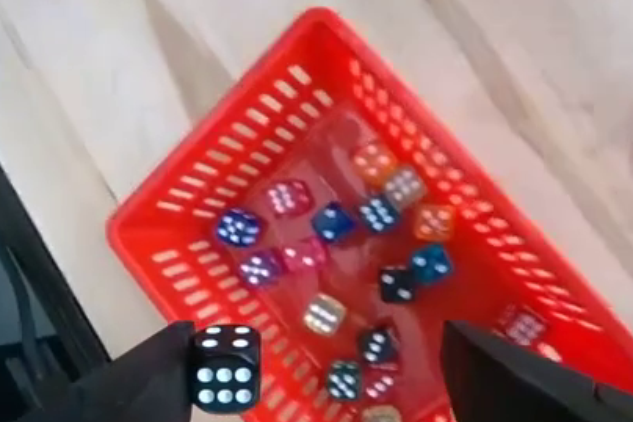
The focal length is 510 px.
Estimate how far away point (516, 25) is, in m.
0.195
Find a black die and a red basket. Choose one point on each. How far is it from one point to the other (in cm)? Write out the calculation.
Black die: pixel (224, 378), depth ≈ 9.7 cm
Red basket: pixel (318, 102), depth ≈ 20.5 cm
Gap in the image plane ≈ 8.8 cm
Depth gap = 20.5 - 9.7 = 10.8 cm
Total distance = √(gap in the image plane² + depth gap²) = √(8.8² + 10.8²) = 13.9 cm
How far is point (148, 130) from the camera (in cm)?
24.7
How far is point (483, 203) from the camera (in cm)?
16.0
